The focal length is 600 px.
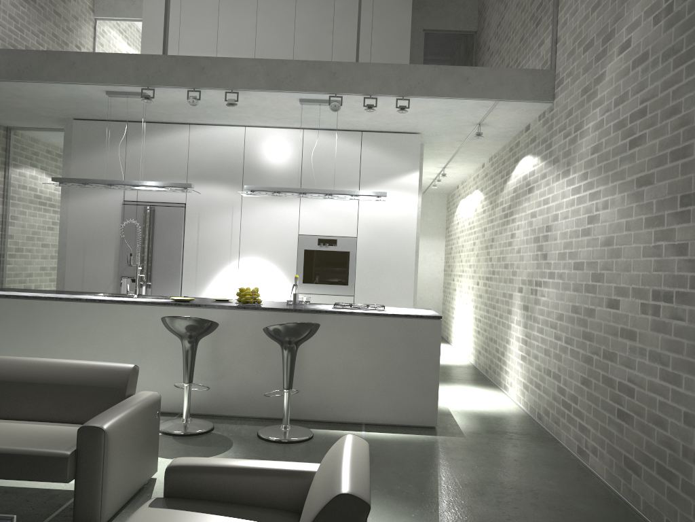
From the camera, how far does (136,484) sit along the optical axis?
338 cm

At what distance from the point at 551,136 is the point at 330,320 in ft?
8.83

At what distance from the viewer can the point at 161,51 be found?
9405 millimetres

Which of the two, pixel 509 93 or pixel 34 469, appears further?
pixel 509 93

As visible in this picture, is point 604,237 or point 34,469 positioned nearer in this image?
point 34,469

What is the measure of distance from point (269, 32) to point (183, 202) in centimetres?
364

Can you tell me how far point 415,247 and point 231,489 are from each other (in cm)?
500

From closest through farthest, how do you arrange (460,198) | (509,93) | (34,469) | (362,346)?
(34,469)
(362,346)
(509,93)
(460,198)

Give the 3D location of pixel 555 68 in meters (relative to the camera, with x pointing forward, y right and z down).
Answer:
(5.63, 1.95, -1.79)

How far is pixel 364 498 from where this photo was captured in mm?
1796

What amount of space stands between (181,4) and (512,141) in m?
5.68

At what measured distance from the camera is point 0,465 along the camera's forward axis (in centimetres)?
291

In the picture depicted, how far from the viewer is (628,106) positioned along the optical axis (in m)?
3.98

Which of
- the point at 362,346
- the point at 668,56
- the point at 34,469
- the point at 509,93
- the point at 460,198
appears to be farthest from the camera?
the point at 460,198

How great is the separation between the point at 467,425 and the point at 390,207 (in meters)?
2.81

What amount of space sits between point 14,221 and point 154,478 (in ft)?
18.4

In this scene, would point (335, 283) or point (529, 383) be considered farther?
point (335, 283)

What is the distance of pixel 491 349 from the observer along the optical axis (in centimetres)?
783

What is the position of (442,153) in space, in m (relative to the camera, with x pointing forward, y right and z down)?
(8.37, 1.33, -1.50)

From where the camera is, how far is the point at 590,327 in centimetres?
448

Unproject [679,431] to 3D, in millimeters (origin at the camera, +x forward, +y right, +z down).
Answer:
(3168, 1749, 899)

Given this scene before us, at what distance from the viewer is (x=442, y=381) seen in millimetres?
7468

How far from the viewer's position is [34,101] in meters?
6.56
